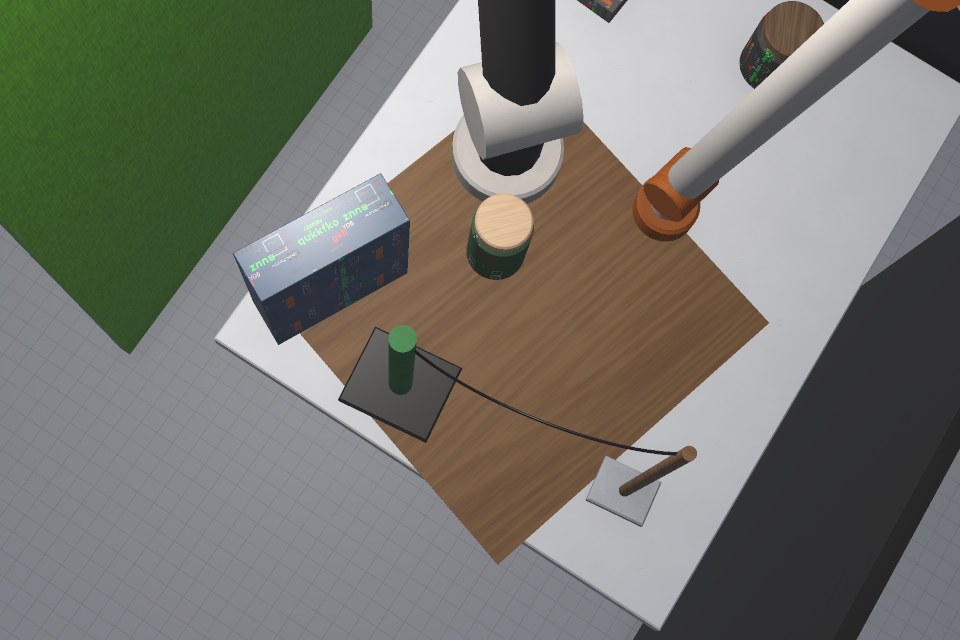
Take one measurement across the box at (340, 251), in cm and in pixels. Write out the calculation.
True span ≈ 17.0 cm
Edge pixels: (253, 300), (406, 215)
Span in the image = √((406 - 253)² + (300 - 215)²) = 175 px
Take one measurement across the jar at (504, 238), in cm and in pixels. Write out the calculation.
True span ≈ 6.3 cm
Edge pixels: (471, 226), (528, 247)
Span in the image = √((528 - 471)² + (247 - 226)²) = 61 px
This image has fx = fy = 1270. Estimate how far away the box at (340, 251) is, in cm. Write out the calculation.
Depth = focal length × true span / span in the image = 1270 × 17.0 / 175 = 123.4 cm
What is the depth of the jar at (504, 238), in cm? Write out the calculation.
Depth = focal length × true span / span in the image = 1270 × 6.3 / 61 = 131.2 cm
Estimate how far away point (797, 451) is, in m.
1.880
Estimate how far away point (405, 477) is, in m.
2.244
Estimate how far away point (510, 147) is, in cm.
129.9
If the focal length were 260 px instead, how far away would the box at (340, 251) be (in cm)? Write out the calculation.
Depth = focal length × true span / span in the image = 260 × 17.0 / 175 = 25.3 cm
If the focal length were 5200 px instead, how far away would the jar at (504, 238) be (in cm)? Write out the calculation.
Depth = focal length × true span / span in the image = 5200 × 6.3 / 61 = 537.0 cm
